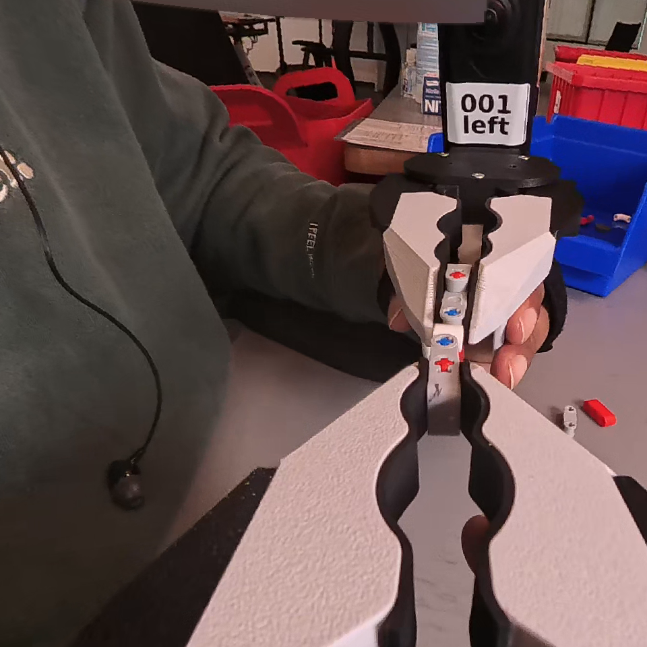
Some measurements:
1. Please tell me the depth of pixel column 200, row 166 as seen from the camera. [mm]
Maybe 437 mm.
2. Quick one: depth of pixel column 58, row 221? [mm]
Somewhere near 250 mm.
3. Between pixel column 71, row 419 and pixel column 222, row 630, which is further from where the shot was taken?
Looks like pixel column 71, row 419.
